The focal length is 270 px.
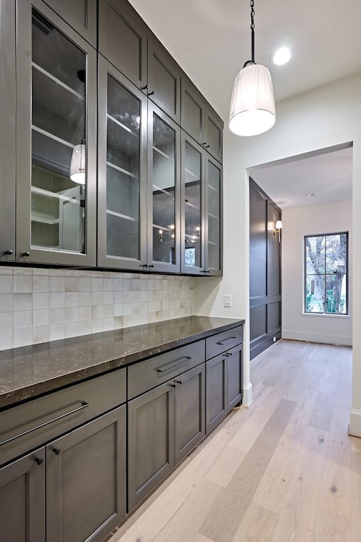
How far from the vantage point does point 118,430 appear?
1.27 m

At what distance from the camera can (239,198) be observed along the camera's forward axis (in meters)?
2.91

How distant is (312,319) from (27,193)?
231 inches

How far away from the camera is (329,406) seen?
266 cm

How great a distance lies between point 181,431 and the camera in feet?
5.77

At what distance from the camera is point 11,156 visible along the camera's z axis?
3.91 ft

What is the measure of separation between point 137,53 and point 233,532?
2.91 meters

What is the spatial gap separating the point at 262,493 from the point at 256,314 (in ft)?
10.6

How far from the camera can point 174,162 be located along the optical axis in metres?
2.26

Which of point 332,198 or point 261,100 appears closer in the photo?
point 261,100

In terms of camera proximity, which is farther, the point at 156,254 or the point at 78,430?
the point at 156,254

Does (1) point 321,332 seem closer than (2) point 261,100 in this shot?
No

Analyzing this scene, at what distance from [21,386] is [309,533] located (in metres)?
1.58

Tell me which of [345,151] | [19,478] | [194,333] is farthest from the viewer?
[345,151]

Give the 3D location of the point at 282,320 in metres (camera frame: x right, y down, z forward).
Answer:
(2.32, 1.14, 6.07)

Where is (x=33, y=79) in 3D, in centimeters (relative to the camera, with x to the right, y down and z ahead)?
(-66, -85, 132)

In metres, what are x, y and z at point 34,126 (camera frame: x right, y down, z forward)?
(-0.66, -0.65, 1.31)

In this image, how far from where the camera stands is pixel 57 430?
1019 mm

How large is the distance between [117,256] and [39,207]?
506mm

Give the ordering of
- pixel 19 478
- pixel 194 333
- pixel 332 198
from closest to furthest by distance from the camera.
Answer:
1. pixel 19 478
2. pixel 194 333
3. pixel 332 198

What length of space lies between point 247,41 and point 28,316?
240 cm

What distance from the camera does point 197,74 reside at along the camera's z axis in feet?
8.02

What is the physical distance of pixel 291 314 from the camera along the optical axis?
596cm
